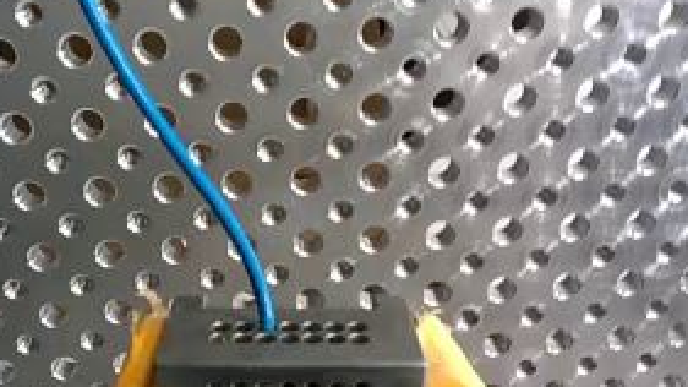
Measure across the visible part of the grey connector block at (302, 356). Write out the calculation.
Physical size: about 4.0 cm
Edge pixels: (157, 356), (422, 356)
Size in pixels = 422 - 157 = 265 px
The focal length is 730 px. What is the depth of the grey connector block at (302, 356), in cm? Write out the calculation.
Distance from the camera = focal length * physical size / size in pixels = 730 * 4.0 / 265 = 11.0 cm
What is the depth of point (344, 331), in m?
0.117
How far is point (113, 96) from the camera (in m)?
0.202
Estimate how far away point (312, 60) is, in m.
0.199
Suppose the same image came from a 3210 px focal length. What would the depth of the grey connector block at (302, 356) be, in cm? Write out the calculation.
Distance from the camera = focal length * physical size / size in pixels = 3210 * 4.0 / 265 = 48.5 cm
